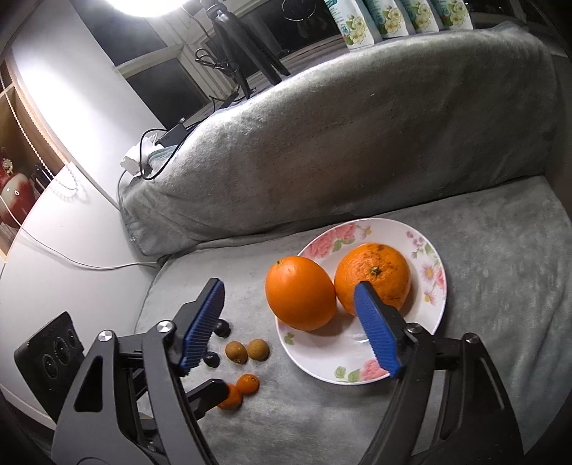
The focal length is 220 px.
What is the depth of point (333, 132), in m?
0.209
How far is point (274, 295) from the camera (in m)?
0.198
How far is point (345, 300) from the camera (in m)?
0.185
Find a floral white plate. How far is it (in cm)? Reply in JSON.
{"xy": [336, 352], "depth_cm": 18.8}
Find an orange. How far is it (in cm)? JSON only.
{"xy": [300, 293], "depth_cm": 19.0}
